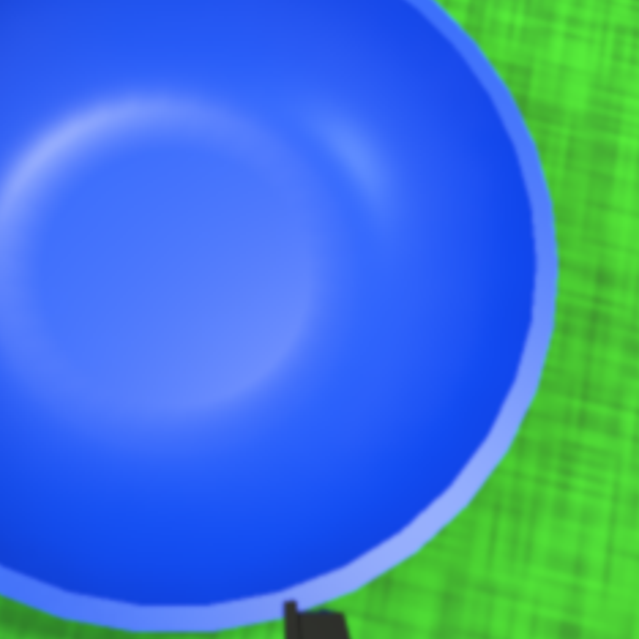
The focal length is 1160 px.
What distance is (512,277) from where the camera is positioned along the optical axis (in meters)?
0.17

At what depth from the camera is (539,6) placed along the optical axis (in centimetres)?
21.1

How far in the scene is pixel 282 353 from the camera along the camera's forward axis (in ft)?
0.60

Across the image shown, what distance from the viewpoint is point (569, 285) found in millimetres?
197

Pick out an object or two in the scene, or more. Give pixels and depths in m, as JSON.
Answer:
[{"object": "bowl", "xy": [170, 266], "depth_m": 0.184}]

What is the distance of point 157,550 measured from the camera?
0.16m
